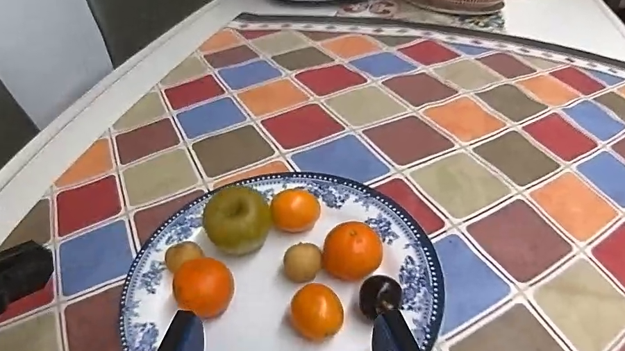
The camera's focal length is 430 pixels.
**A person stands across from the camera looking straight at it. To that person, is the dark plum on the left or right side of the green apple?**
Left.

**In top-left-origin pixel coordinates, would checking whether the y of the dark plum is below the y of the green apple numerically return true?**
No.

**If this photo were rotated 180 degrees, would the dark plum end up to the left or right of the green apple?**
Left.

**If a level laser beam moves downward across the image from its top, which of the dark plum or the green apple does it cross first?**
The green apple.

